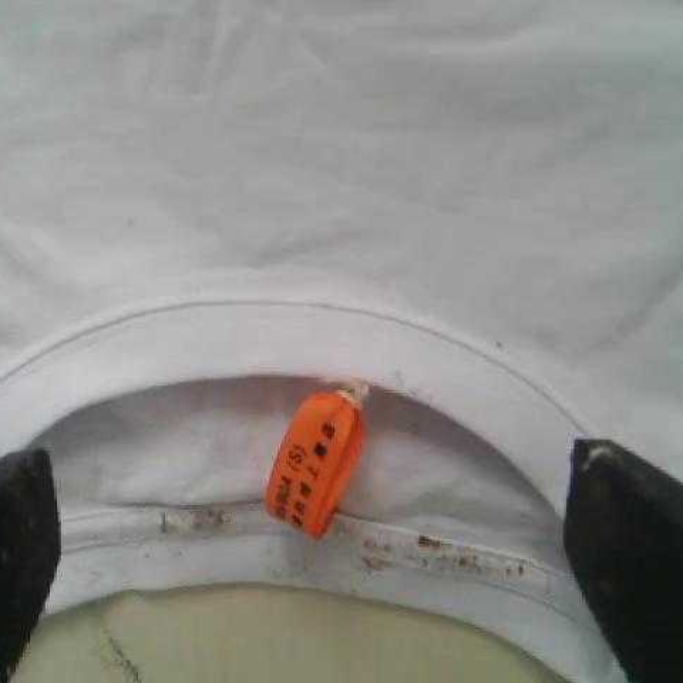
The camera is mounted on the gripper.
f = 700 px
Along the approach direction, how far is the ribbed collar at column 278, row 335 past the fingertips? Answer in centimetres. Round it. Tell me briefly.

About 5 cm along the axis.

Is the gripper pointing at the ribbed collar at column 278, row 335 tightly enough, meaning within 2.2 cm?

Yes.

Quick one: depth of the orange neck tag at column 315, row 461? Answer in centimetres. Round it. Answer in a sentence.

The orange neck tag at column 315, row 461 sits about 15 cm away.

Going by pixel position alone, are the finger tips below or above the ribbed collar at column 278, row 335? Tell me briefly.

The finger tips appear below the ribbed collar at column 278, row 335 in the frame.

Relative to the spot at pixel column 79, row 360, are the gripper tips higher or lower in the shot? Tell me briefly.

In the shot, the gripper tips appear lower than the spot at pixel column 79, row 360.

